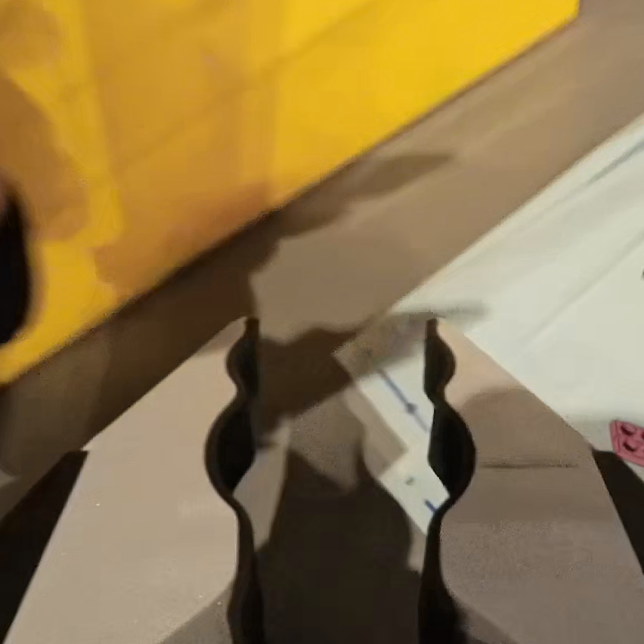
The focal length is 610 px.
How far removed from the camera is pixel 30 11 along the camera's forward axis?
0.142 meters

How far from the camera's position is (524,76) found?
0.716 feet

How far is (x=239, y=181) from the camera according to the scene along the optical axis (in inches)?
8.24

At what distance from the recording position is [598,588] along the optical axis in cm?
6.8

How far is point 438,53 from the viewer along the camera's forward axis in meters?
0.206

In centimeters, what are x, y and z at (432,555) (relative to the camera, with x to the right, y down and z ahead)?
(1.4, 3.0, 7.4)

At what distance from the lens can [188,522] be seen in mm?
80

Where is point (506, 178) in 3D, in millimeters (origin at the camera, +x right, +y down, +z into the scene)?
(60, -45, 201)

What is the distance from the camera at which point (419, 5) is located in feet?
0.619

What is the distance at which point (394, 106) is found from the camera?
21.5 cm

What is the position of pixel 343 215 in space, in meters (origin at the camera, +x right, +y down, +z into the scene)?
(0.008, -0.036, 0.217)

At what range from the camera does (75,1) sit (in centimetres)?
14.5
